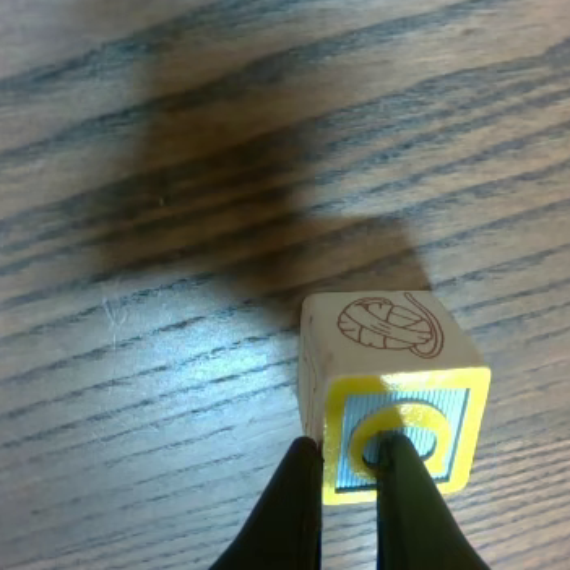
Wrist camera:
[request] What translation, sideways and vertical only, points the jaws at the block? Reply in plain English.
[reply] Adjust 0.4 inches to the right and 0.8 inches up.
[request] What's the depth to the block? Reply in plain English.
[reply] Somewhere near 3.5 inches.
